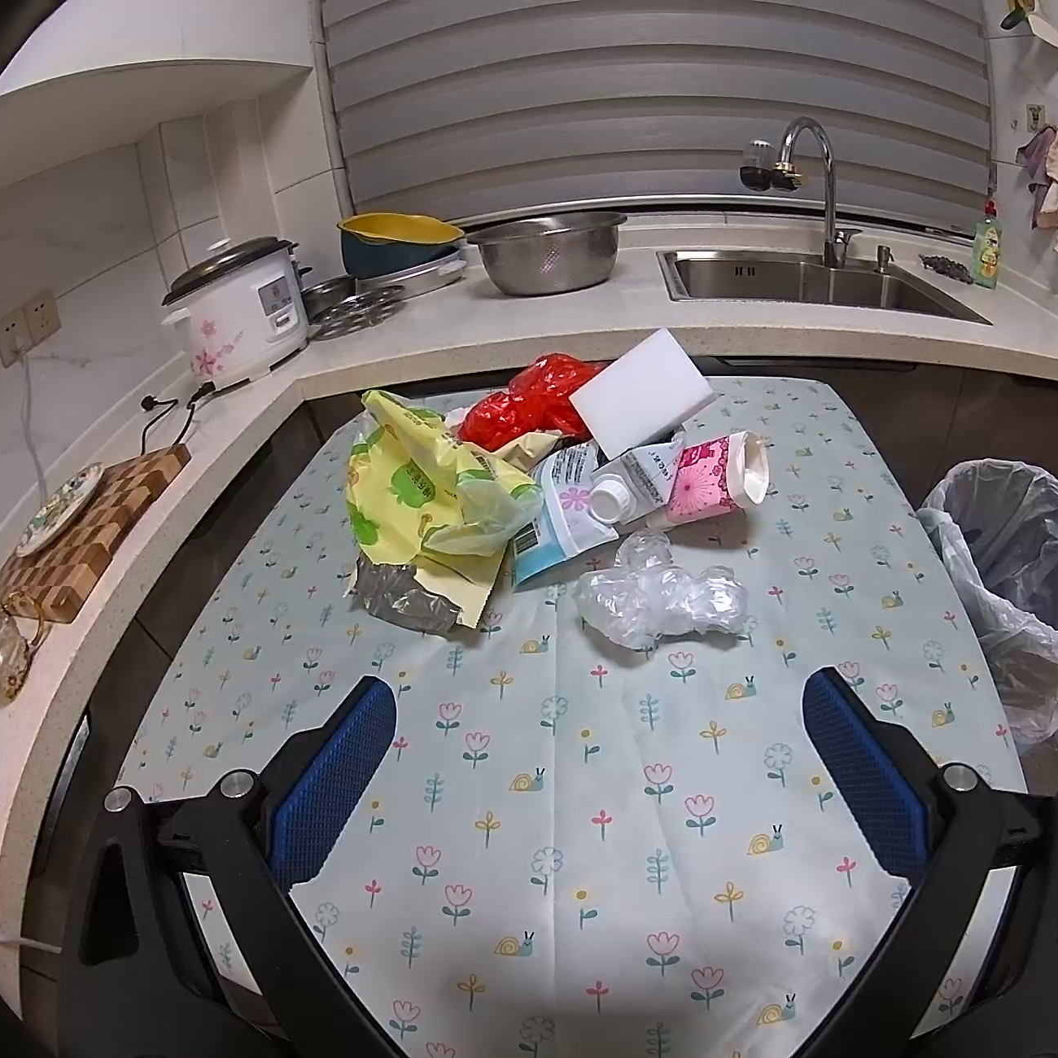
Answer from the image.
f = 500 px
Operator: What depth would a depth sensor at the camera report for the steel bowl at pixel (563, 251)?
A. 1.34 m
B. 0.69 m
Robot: B
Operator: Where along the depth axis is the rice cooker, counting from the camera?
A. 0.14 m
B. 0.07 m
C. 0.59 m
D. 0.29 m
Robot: C
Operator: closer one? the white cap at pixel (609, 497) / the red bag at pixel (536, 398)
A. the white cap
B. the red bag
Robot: A
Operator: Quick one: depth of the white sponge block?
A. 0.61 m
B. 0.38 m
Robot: B
